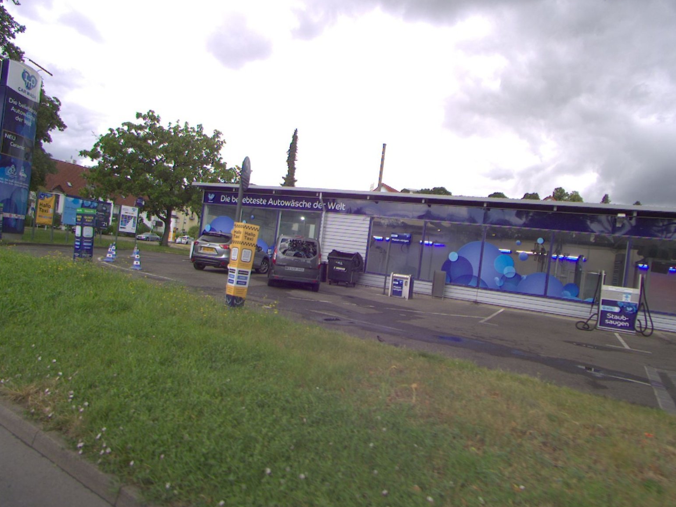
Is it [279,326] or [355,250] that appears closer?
[279,326]

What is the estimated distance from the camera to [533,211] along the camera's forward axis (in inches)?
640

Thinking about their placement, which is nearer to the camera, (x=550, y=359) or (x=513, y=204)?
(x=550, y=359)

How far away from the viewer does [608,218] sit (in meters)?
15.1

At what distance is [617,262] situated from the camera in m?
18.7

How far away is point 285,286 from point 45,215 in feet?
47.0

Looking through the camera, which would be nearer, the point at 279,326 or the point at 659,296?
the point at 279,326

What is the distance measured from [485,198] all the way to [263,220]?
15.7 m

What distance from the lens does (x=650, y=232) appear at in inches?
570

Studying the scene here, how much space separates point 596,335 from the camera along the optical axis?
39.9 feet

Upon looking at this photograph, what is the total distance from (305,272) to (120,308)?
8.83 meters

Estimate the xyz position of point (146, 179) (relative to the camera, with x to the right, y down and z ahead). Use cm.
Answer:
(-1323, -495, 3095)

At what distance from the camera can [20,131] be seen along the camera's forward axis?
20015mm

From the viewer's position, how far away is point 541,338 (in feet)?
34.6

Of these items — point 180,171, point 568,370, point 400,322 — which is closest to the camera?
point 568,370

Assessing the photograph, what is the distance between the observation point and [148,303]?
6.54m

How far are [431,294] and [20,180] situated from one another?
60.4 feet

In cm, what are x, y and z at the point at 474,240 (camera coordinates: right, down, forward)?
(609, -57, 1909)

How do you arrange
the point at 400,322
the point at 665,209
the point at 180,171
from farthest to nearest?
the point at 180,171
the point at 665,209
the point at 400,322

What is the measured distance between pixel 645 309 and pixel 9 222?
26315 mm

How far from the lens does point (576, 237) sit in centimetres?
1955

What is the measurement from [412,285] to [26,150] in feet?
60.1

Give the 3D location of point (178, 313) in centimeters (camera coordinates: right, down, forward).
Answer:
(-231, 85, 642)
